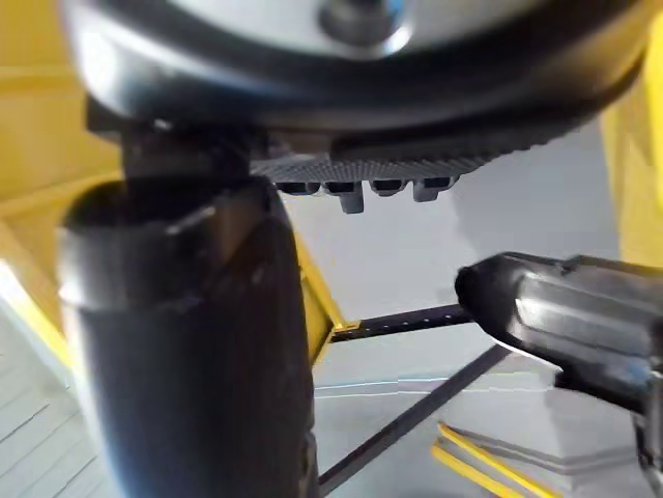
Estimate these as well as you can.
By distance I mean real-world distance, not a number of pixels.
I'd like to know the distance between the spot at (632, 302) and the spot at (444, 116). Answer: about 0.211 metres
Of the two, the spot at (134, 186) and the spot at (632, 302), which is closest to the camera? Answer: the spot at (134, 186)
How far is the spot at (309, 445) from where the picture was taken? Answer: about 0.076 metres
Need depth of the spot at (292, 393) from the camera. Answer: about 0.065 metres
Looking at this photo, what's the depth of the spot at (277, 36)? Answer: about 0.048 metres
